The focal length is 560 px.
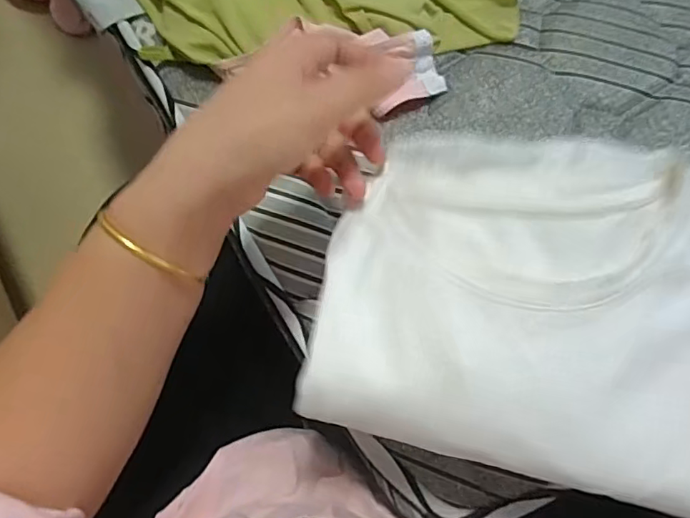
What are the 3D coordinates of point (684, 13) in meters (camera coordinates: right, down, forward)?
(0.320, -0.231, 0.533)

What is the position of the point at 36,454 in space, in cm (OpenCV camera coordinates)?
(-16.3, 10.4, 29.3)

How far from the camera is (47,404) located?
0.940ft

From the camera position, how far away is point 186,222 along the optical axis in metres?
0.274

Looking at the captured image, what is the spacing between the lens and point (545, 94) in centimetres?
50.0

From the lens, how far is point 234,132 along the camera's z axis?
0.877 ft

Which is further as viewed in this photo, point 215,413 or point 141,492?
point 215,413

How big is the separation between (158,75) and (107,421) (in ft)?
1.092

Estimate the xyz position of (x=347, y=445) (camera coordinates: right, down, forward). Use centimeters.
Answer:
(0.1, 15.1, 45.2)

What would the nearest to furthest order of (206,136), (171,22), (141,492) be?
(206,136) → (141,492) → (171,22)

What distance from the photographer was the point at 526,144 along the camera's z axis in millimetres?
345

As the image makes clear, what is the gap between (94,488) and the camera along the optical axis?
321 mm

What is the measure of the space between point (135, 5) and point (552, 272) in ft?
1.502

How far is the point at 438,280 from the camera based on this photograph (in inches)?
12.30

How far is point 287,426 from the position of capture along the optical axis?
0.463 m

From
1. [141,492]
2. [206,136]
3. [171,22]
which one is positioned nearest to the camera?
[206,136]

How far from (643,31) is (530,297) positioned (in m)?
0.370

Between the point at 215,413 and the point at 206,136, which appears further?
the point at 215,413

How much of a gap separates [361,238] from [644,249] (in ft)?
0.519

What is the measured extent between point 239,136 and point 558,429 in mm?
224

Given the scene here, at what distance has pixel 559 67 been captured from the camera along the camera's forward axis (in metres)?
0.509

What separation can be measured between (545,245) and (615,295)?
0.045m

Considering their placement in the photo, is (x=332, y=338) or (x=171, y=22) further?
(x=171, y=22)
